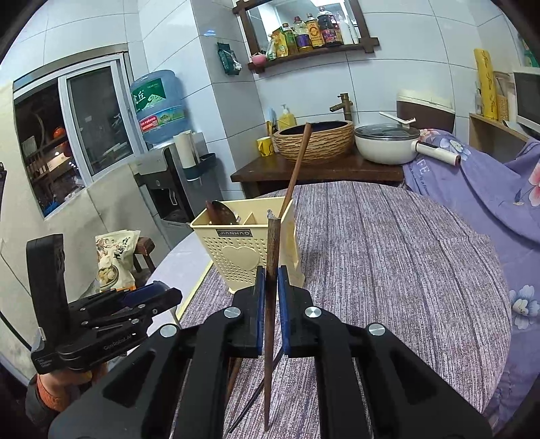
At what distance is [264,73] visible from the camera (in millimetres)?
1070

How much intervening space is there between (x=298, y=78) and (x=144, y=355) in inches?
51.21

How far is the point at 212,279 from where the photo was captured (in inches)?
16.01

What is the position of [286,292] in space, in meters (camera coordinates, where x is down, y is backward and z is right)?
(0.036, -0.096, 0.008)

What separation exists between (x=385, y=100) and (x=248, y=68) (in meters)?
0.833

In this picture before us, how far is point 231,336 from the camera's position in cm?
7.1

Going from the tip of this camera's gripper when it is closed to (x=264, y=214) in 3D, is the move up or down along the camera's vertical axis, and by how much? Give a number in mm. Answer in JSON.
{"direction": "up", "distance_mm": 41}

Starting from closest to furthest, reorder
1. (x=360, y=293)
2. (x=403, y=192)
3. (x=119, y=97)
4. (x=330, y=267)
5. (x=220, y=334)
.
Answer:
(x=220, y=334), (x=360, y=293), (x=330, y=267), (x=403, y=192), (x=119, y=97)

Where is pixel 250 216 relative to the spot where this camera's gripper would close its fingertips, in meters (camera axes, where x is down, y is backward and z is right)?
(-0.038, -0.196, -0.032)

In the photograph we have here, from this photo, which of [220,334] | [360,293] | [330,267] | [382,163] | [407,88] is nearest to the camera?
[220,334]

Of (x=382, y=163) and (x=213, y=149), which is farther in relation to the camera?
(x=213, y=149)

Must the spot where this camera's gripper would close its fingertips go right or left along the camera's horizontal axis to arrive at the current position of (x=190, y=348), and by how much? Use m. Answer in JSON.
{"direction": "left", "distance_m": 0.032}

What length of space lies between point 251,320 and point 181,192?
1.008 metres

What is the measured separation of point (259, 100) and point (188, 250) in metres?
1.074

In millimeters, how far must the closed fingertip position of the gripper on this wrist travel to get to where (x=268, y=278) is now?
6

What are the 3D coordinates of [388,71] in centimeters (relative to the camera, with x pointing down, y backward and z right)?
(-76.3, -75.3, 62.0)

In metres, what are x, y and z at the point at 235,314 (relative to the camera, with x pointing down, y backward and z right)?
(0.041, -0.080, -0.014)

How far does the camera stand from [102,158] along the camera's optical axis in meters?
0.868

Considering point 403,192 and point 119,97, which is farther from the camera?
point 119,97

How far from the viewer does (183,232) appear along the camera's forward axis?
1.118 meters

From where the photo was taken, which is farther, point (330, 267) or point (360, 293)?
point (330, 267)

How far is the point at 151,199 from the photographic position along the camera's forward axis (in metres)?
1.117

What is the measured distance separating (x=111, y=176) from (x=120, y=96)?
50.0 centimetres

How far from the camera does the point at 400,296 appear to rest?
0.260m

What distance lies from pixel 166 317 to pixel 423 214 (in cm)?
60.8

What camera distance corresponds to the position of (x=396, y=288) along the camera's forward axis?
27.6cm

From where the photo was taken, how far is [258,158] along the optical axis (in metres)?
1.184
